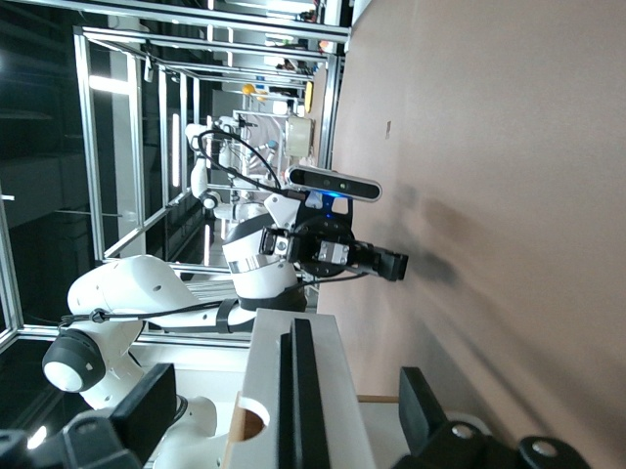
Pick the nearer of point (20, 336) and point (524, 224).
Answer: point (524, 224)
From the camera's point of view, is point (551, 454) or point (558, 125) farther away?
Answer: point (558, 125)
Measure point (551, 454) to point (558, 125), straight line. Measure in centimetres. No need to be exact. Number only.
Answer: 22
Estimate the distance from the camera to point (260, 366). Measure in centimetres. No need to be exact. Number only.
Answer: 23
Give the depth of point (325, 350) relative to the camera. Measure in centimetres. No need to be exact. Number only.
Answer: 23
In this picture, how far from the camera is point (598, 203) (centimetres)? No need to be exact. Number only.
Answer: 21
dist point (20, 336) to point (325, 350) (centimetres)? No need to be exact. Number only.
Answer: 165
